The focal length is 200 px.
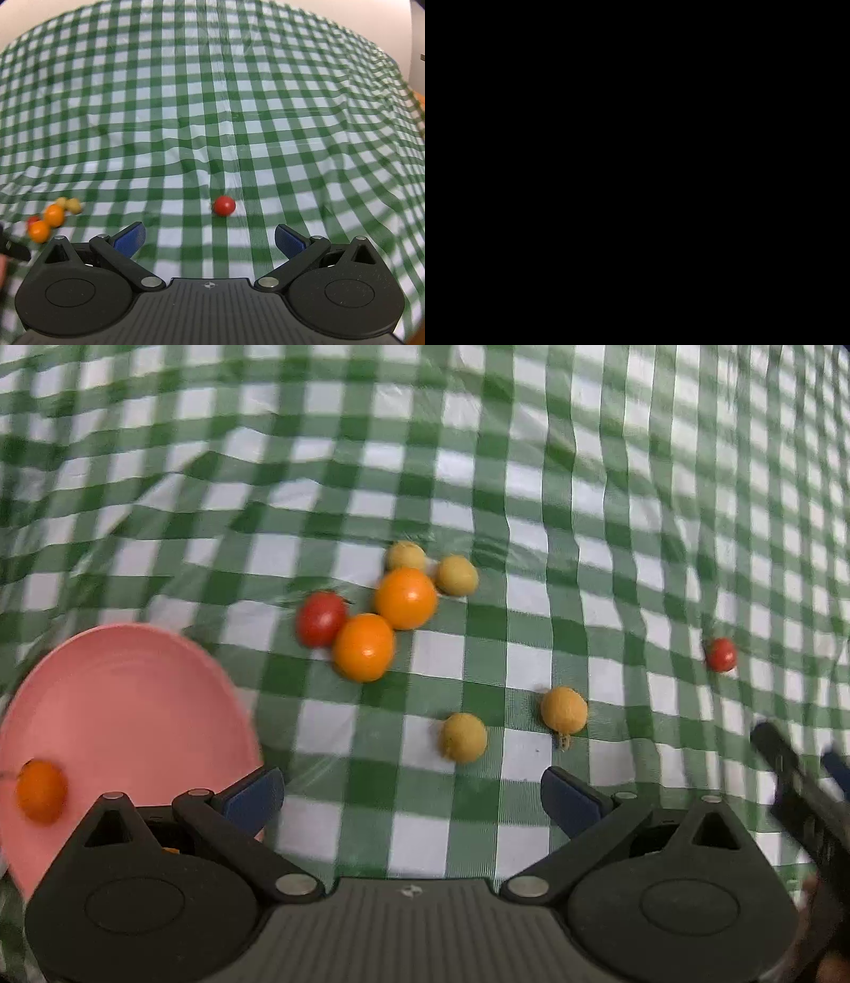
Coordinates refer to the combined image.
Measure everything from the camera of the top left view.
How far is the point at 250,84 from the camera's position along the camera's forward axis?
0.43 meters

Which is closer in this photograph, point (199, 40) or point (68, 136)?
point (68, 136)

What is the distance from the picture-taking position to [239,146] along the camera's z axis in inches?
14.90

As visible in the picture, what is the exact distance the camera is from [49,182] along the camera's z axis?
12.98 inches

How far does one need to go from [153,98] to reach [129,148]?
13.4cm

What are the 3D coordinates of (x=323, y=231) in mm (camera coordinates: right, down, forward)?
(167, 78, 250)

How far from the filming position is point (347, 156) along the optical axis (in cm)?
32.5

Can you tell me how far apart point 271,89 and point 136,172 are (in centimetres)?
35.1

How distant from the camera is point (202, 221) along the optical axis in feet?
0.94

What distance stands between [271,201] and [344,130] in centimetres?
23.9

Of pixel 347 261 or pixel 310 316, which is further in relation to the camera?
pixel 347 261

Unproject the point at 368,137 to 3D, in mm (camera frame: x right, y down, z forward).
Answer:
(368, -94, 348)

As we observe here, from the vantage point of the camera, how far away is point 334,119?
373 mm

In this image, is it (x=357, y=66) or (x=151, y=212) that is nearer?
(x=151, y=212)

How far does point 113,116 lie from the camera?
1.311ft

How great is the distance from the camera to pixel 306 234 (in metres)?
0.25

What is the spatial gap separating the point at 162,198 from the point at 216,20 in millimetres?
483

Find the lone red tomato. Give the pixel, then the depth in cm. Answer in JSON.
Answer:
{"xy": [225, 206], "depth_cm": 29.0}
